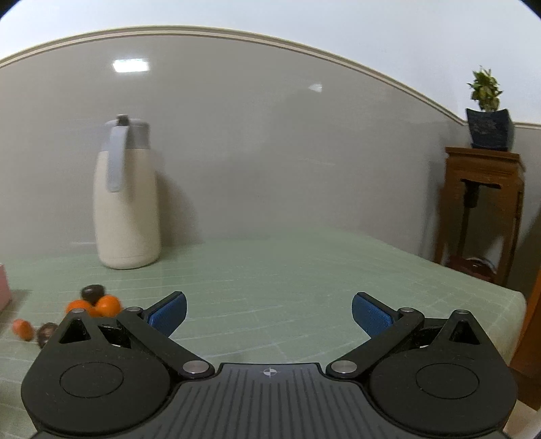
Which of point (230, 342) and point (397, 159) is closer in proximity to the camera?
point (230, 342)

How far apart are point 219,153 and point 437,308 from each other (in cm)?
52.8

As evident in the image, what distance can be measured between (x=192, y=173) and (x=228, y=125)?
0.456 ft

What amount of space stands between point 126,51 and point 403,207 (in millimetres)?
981

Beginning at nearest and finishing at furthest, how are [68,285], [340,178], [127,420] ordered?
[127,420] < [68,285] < [340,178]

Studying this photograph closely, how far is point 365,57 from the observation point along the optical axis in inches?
26.25

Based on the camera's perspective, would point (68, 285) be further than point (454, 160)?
No

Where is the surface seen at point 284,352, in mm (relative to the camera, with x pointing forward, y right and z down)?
(227, 15, 117)

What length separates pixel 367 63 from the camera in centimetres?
67.6

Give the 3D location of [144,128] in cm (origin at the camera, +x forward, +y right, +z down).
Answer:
(38.5, -22.1, -18.3)

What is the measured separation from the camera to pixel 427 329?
0.245 feet

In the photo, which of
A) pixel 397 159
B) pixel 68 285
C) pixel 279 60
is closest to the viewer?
pixel 68 285

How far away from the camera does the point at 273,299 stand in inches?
13.10

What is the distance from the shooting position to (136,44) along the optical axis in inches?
16.44

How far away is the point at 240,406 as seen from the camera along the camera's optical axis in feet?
0.144

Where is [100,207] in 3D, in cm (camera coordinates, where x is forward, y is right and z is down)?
(36.0, -28.4, -4.1)

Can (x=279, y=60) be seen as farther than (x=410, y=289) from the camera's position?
Yes

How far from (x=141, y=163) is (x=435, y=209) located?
1.073 meters

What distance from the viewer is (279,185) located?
629 millimetres

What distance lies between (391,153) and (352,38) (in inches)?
16.74

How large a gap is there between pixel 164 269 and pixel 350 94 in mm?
685

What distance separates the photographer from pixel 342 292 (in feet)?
1.160

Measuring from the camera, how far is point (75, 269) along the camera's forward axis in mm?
363
